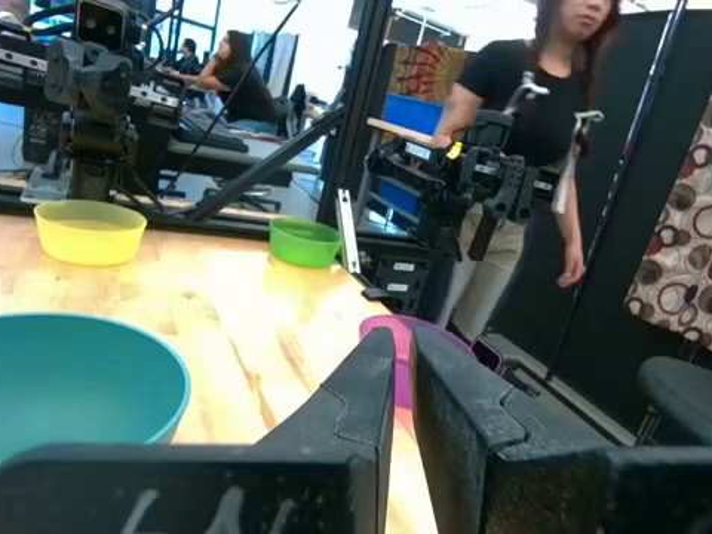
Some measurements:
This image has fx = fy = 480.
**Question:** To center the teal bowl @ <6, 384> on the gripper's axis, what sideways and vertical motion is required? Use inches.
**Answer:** Go 8.9 in left and 4.3 in down.

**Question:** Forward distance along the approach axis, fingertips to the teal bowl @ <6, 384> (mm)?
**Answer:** It's 151 mm.

